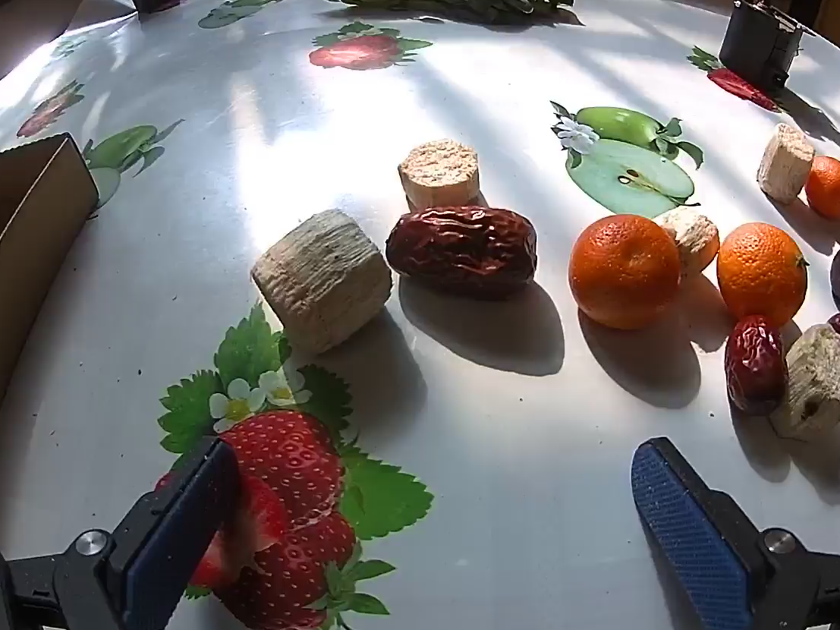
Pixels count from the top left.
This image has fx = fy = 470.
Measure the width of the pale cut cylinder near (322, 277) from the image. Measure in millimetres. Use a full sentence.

The pale cut cylinder near (322, 277) is approximately 30 millimetres in width.

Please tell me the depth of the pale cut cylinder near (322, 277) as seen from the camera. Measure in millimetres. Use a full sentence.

The distance from the camera to the pale cut cylinder near (322, 277) is 113 millimetres.

